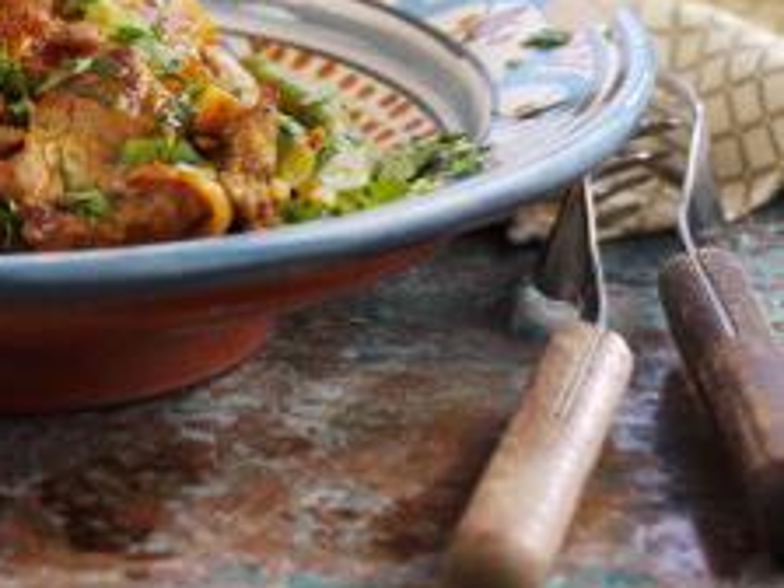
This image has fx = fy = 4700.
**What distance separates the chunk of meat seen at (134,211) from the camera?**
925 mm

